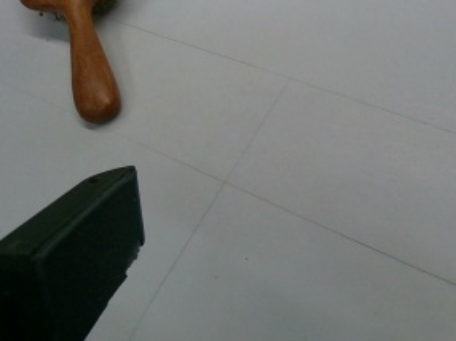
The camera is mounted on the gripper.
Quick one: depth of the brush handle? No need to be exact.
Around 234 millimetres

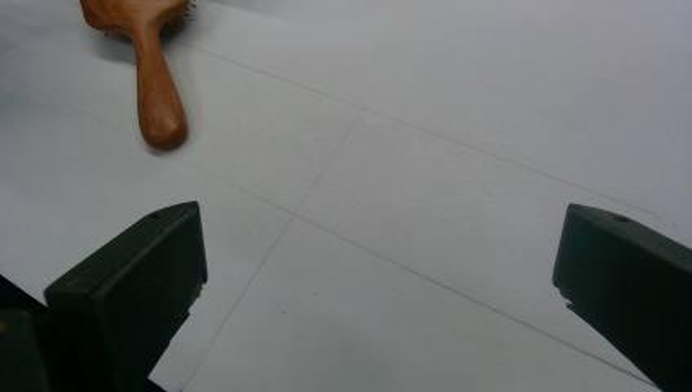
Quick one: depth of the brush handle? No need to be exact.
Around 233 millimetres

